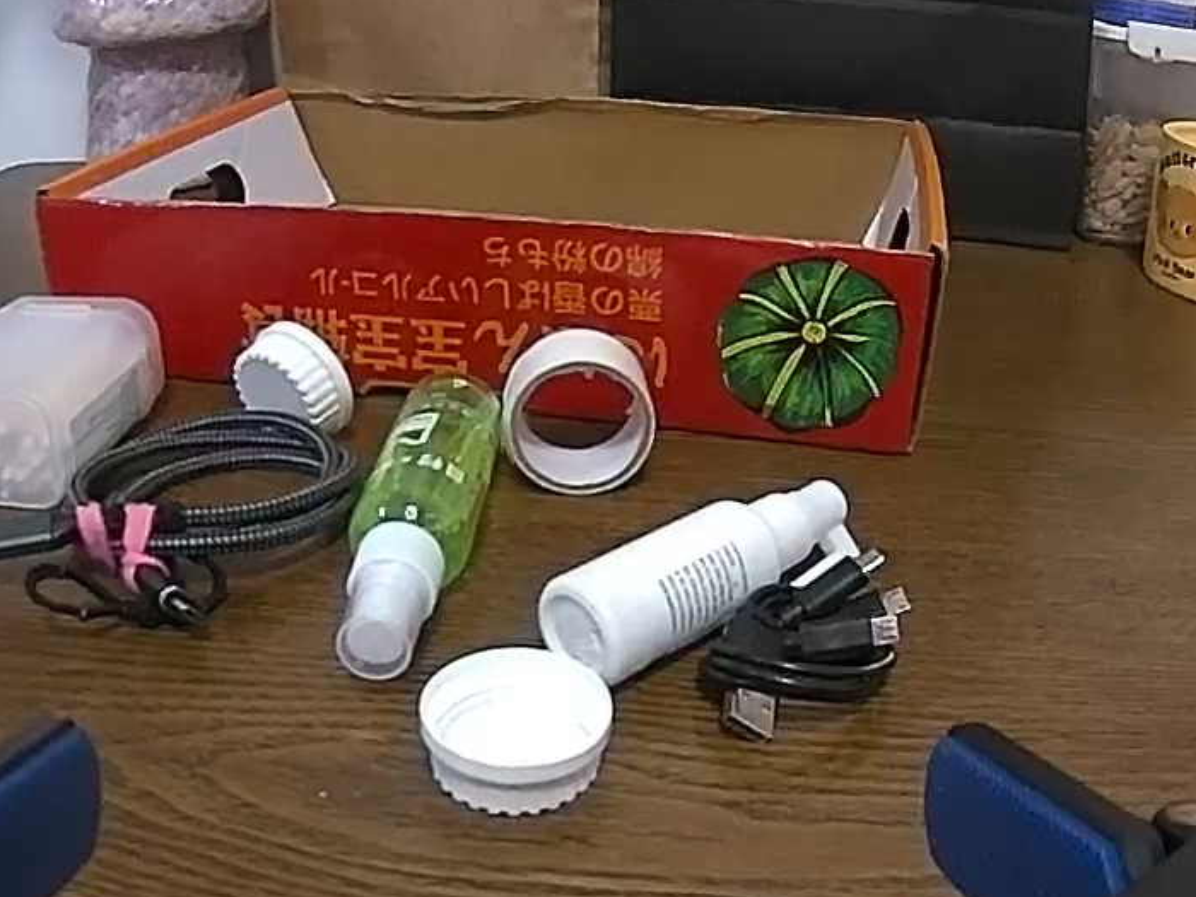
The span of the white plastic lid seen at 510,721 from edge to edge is 1.5 inches.
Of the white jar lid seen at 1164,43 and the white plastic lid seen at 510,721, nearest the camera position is the white plastic lid.
